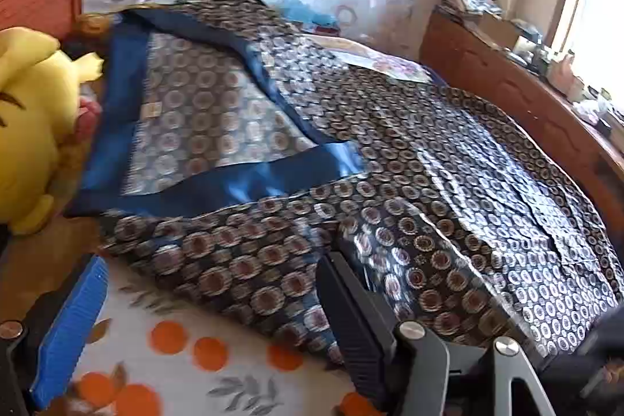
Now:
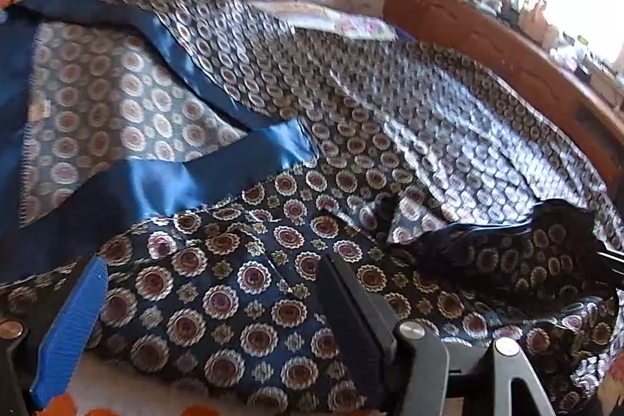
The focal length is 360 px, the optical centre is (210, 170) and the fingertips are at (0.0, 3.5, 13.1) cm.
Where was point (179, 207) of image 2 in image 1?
[263, 194]
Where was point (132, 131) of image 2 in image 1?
[227, 138]
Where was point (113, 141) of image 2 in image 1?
[211, 145]
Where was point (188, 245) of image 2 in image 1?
[270, 222]
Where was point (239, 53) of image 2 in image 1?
[306, 82]
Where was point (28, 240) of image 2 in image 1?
[129, 212]
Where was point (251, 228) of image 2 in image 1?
[316, 217]
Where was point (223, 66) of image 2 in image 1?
[295, 91]
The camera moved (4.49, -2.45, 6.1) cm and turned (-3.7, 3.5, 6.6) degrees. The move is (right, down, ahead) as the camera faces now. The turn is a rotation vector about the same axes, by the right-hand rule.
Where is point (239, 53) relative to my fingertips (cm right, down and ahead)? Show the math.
Same point in image 1: (306, 82)
Lens distortion: too large to triangulate
Depth by eye ~ 33.1 cm
Right of the camera ~ 2.8 cm
Down from the camera ~ -11.2 cm
Offset = (right, down, depth) - fingertips = (2.8, -11.2, 33.1) - (0.0, 3.5, 13.1) = (2.8, -14.7, 20.0) cm
Between the fingers? no
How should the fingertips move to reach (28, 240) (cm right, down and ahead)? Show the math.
Same point in image 1: (129, 212)
Lens distortion: too large to triangulate
Depth by eye ~ 17.0 cm
Right of the camera ~ -9.6 cm
Down from the camera ~ 3.7 cm
Offset = (right, down, depth) - fingertips = (-9.6, 3.7, 17.0) - (0.0, 3.5, 13.1) = (-9.6, 0.2, 3.9) cm
Between the fingers? no
